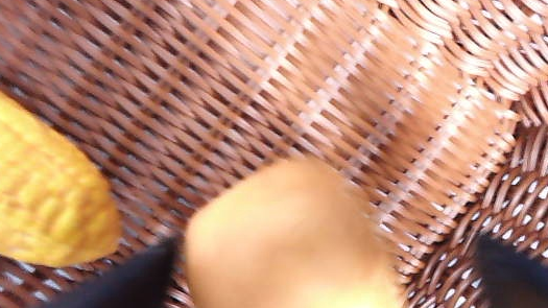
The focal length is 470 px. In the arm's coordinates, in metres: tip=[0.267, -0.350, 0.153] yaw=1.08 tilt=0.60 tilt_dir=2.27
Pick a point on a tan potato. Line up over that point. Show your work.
Tan potato: pixel (300, 288)
Where the gripper would land: (326, 247)
Error right in the image ≈ -0.013 m
Error up in the image ≈ -0.008 m
Image right, in the arm's axes = (cos(yaw), sin(yaw)) = (cos(1.08), sin(1.08)) = (0.471, 0.882)
Image up, in the arm's axes = (-sin(yaw), cos(yaw)) = (-0.882, 0.471)
Move = error right * image right + error up * image up = -0.013 * (0.471, 0.882) + (-0.008) * (-0.882, 0.471) = (0.001, -0.015) m
New position = tip + move = (0.267, -0.350) + (0.001, -0.015) = (0.268, -0.365) m
Length of the move = sqrt(0.001^2 + (-0.015)^2) = 0.015 m
Already lined up (within 0.02 m)? 0.015 < 0.02, so yes
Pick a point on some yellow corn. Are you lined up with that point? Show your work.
Yellow corn: pixel (43, 184)
Where the gripper would land: (326, 247)
Error right in the image ≈ -0.081 m
Error up in the image ≈ 0.020 m
Image right, in the arm's axes = (cos(yaw), sin(yaw)) = (cos(1.08), sin(1.08)) = (0.471, 0.882)
Image up, in the arm's axes = (-sin(yaw), cos(yaw)) = (-0.882, 0.471)
Move = error right * image right + error up * image up = -0.081 * (0.471, 0.882) + 0.020 * (-0.882, 0.471) = (-0.056, -0.062) m
New position = tip + move = (0.267, -0.350) + (-0.056, -0.062) = (0.211, -0.412) m
Length of the move = sqrt((-0.056)^2 + (-0.062)^2) = 0.084 m
Lined up (within 0.02 m)? 0.084 >= 0.02, so no
